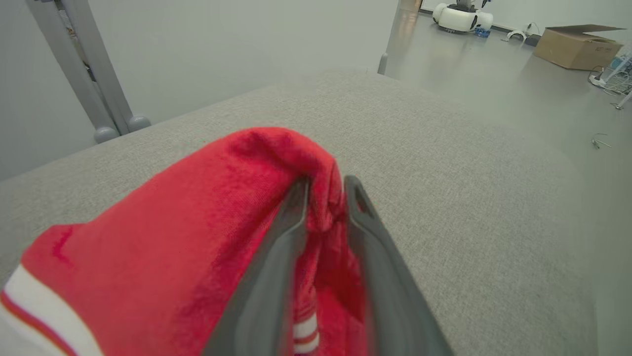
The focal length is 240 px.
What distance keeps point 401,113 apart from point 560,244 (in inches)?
9.27

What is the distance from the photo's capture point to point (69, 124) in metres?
0.431

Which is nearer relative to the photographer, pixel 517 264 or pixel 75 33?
pixel 517 264

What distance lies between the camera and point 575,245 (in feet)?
0.715

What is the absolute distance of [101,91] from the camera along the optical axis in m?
0.449

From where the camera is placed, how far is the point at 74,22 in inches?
14.54

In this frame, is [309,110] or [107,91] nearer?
[309,110]

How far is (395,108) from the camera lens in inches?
14.62

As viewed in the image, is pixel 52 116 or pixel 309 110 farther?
pixel 52 116

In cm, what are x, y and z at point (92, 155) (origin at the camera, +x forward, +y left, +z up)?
(24.3, 23.3, 1.6)

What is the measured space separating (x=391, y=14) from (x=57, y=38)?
3.347 ft

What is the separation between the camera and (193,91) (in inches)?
22.70

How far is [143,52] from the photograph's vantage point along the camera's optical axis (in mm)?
462

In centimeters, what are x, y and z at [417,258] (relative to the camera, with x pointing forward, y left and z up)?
(18.3, -7.9, -6.8)

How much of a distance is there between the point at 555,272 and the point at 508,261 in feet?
0.151

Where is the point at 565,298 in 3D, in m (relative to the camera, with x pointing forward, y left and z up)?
(0.181, -0.204, -0.105)

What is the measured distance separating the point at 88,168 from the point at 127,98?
0.342 m

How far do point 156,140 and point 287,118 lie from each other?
0.154 meters

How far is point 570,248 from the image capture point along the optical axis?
215 millimetres

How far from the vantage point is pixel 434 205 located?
0.740 feet

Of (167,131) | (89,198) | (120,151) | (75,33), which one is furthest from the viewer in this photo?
(75,33)

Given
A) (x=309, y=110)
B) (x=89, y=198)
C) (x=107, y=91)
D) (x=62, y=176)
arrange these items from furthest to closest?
(x=107, y=91) > (x=309, y=110) > (x=62, y=176) > (x=89, y=198)

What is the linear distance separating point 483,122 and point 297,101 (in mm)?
295
